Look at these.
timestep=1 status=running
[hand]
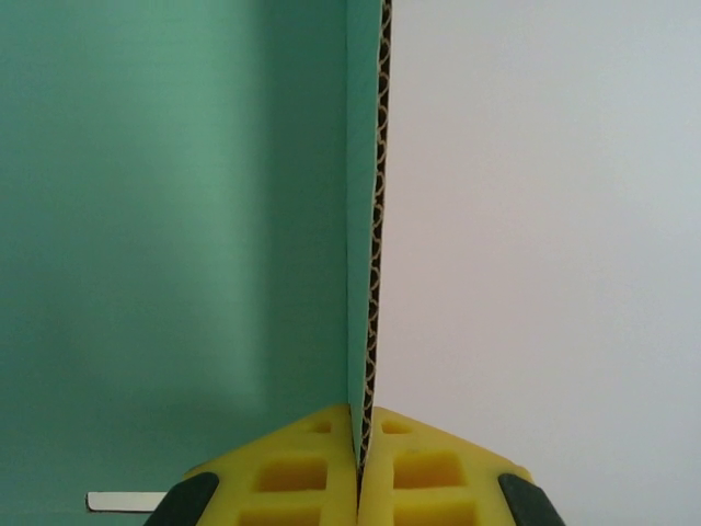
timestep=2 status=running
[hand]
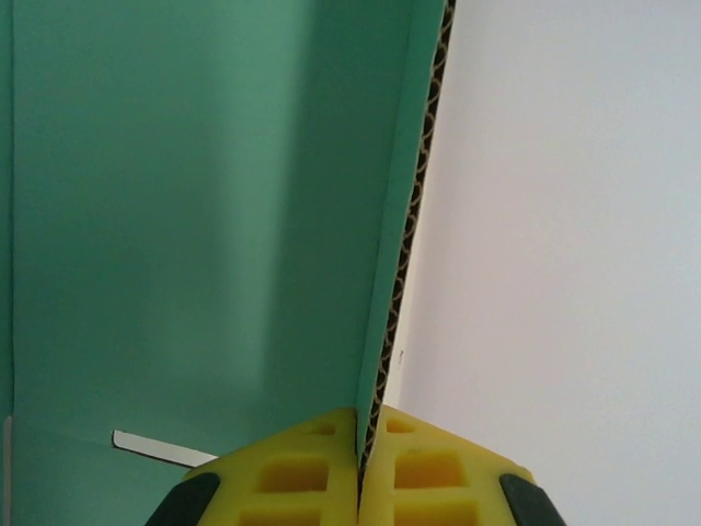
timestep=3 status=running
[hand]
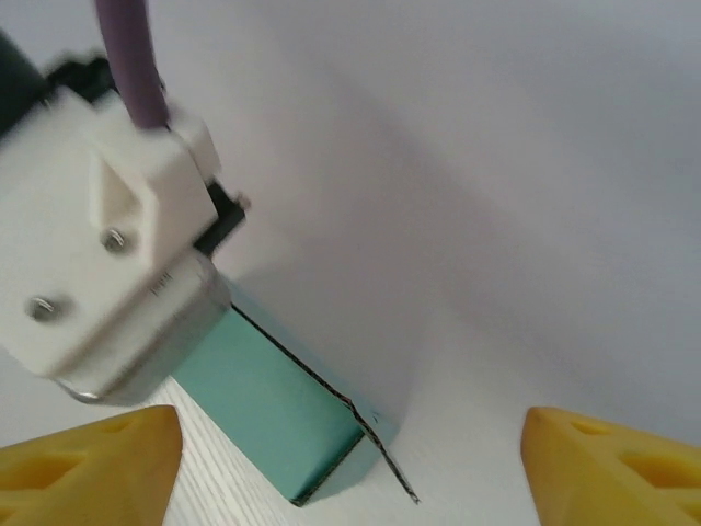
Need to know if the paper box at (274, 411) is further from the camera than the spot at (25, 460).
yes
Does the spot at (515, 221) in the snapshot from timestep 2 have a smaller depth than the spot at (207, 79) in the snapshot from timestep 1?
no
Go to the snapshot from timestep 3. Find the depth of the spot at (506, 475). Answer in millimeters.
roughly 226 millimeters
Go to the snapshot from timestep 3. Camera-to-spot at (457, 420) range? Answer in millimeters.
roughly 241 millimeters
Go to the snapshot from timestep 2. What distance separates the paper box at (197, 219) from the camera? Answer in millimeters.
roughly 100 millimeters
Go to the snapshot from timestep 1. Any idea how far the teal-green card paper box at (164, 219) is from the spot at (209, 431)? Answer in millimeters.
roughly 53 millimeters
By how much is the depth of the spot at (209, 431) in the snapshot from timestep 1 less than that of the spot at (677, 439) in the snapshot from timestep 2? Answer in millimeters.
362 millimeters
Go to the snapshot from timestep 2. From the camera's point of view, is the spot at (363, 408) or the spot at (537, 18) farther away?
the spot at (537, 18)
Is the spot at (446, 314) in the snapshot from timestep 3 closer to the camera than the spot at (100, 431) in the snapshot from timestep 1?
no
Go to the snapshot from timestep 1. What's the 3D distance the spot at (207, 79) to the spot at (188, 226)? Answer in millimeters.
roughly 32 millimeters
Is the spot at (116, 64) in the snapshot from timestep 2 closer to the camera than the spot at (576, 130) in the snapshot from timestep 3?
yes
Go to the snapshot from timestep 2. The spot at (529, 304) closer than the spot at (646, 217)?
no
